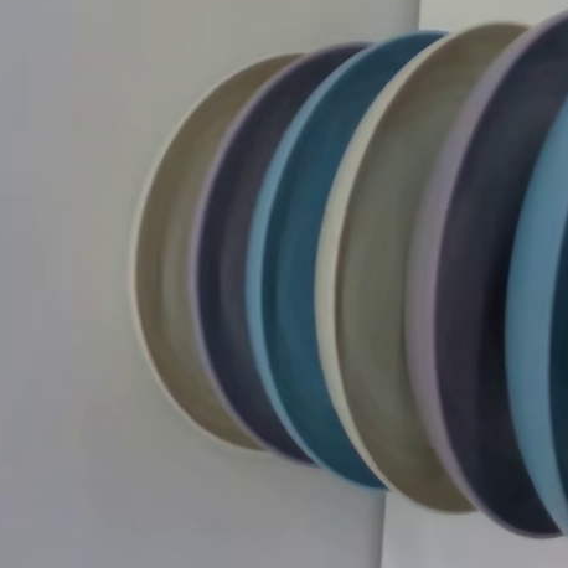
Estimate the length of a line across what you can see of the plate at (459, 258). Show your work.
True size ≈ 15.0 cm
Edge pixels: (469, 497), (535, 28)
Size in the image = √((535 − 469)² + (497 − 28)²) = 474 px
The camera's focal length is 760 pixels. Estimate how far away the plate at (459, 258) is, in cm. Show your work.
Depth = focal length × true size / size in the image = 760 × 15.0 / 474 = 24.1 cm
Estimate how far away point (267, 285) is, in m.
0.26
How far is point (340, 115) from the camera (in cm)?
27.8
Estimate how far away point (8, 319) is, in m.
0.29
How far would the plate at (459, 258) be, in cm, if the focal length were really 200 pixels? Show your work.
Depth = focal length × true size / size in the image = 200 × 15.0 / 474 = 6.3 cm
